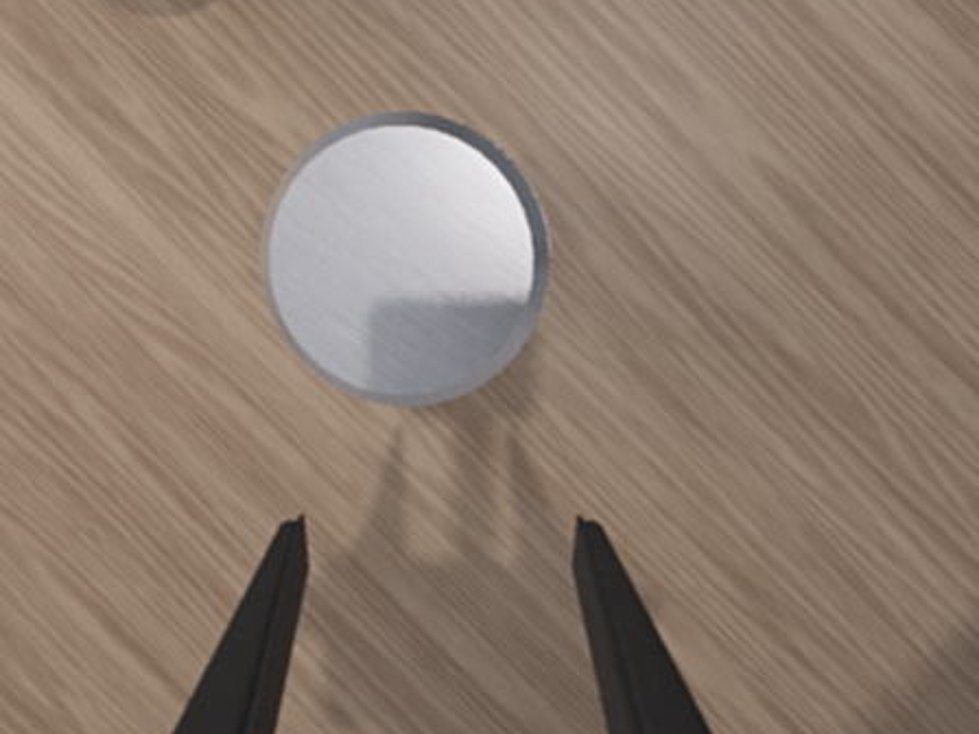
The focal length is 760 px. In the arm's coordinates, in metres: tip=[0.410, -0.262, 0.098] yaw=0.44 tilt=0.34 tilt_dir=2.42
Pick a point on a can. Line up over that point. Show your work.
Can: pixel (405, 258)
Going straight down, the gripper lands at: (510, 333)
Offset right in the picture ≈ -0.020 m
Offset up in the picture ≈ 0.035 m
Picture right, in the arm's axes = (cos(yaw), sin(yaw)) = (cos(0.44), sin(0.44)) = (0.905, 0.426)
Picture up, in the arm's axes = (-sin(yaw), cos(yaw)) = (-0.426, 0.905)
Move = offset right × picture right + offset up × picture up = -0.020 × (0.905, 0.426) + 0.035 × (-0.426, 0.905) = (-0.033, 0.023) m
New position = tip + move = (0.410, -0.262) + (-0.033, 0.023) = (0.377, -0.239) m
Length of the move = √((-0.033)² + 0.023²) = 0.040 m
Lined up to begin with (within 0.02 m)? 0.040 ≥ 0.02, so no
